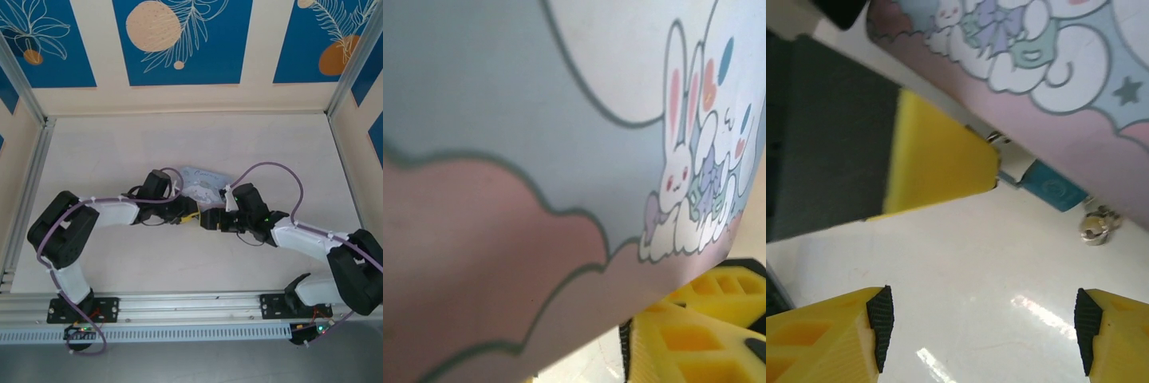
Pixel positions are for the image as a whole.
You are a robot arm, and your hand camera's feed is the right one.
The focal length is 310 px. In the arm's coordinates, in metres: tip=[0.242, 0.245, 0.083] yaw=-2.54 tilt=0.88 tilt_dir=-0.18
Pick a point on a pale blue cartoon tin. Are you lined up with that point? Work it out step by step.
Pale blue cartoon tin: at (1141, 88)
Going straight down, the gripper lands at: (1080, 276)
Gap right in the picture ≈ 0.047 m
Gap up in the picture ≈ 0.051 m
Picture right, in the arm's axes = (cos(yaw), sin(yaw)) = (cos(-2.54), sin(-2.54)) = (-0.824, -0.566)
Picture up, in the arm's axes = (-sin(yaw), cos(yaw)) = (0.566, -0.824)
Move = gap right * picture right + gap up * picture up = 0.047 * (-0.824, -0.566) + 0.051 * (0.566, -0.824) = (-0.010, -0.069) m
Target = tip + move = (0.242, 0.245) + (-0.010, -0.069) = (0.232, 0.176) m
Distance to move = sqrt((-0.010)^2 + (-0.069)^2) = 0.070 m
Lined up (within 0.02 m)? 0.070 >= 0.02, so no
